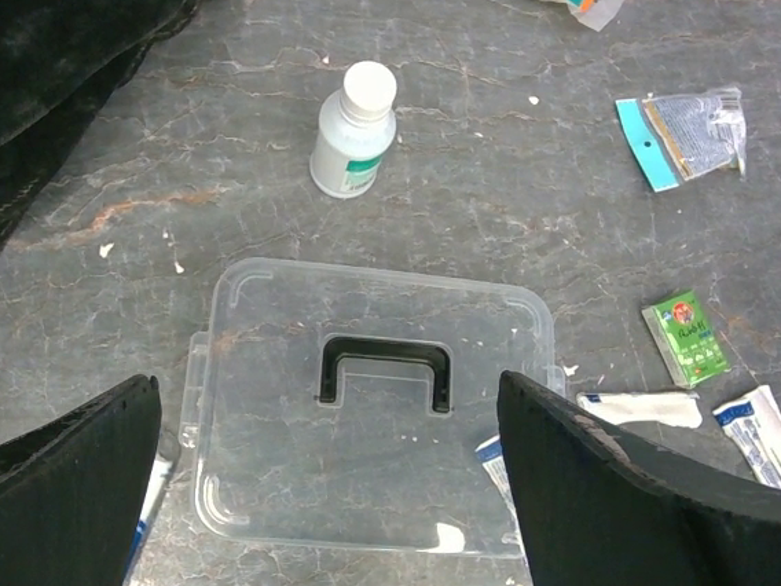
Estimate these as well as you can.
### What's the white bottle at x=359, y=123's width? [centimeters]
4.4 centimeters

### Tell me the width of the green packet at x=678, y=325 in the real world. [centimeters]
3.6 centimeters

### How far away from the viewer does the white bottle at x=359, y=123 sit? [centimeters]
32.9 centimeters

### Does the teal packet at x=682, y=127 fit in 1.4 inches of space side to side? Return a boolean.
False

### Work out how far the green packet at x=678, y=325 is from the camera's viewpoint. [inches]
15.6 inches

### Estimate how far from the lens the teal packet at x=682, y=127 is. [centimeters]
43.8 centimeters

